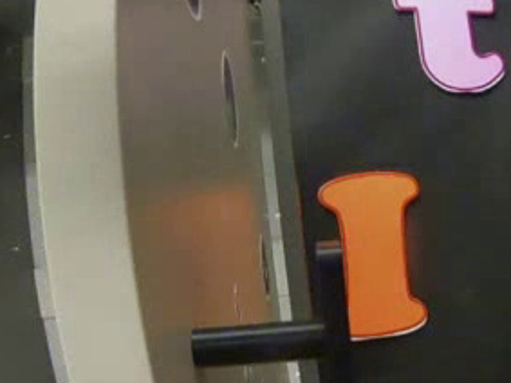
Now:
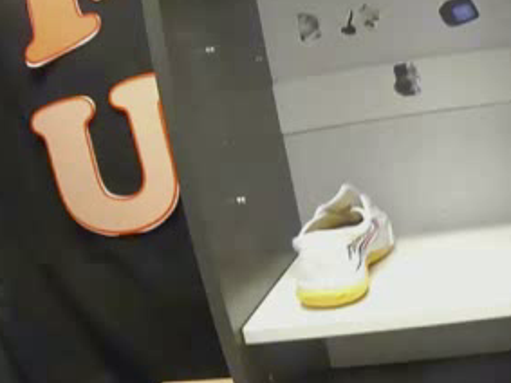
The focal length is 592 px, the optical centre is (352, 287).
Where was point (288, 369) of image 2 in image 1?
out of view
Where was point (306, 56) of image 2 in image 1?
[60, 234]
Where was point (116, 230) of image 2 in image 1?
out of view
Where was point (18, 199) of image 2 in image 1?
out of view
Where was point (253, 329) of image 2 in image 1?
out of view
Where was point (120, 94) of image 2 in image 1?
out of view
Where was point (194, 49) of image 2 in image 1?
out of view
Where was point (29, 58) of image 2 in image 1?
out of view
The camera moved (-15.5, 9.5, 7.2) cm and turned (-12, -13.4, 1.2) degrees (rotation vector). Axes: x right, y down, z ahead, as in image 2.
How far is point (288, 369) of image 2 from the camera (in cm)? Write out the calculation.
In image 1: out of view, so can't triangulate
Estimated depth ≈ 60.5 cm
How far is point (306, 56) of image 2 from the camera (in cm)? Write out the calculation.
In image 1: (60, 234)
Lens distortion: too large to triangulate
Estimated depth ≈ 66.5 cm
